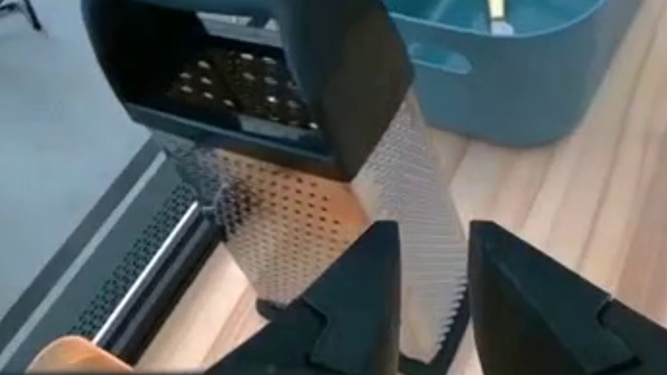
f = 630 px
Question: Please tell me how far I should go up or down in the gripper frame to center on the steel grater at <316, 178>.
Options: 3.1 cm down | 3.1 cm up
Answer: 3.1 cm down

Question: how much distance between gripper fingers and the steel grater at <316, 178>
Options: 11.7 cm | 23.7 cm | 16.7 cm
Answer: 11.7 cm

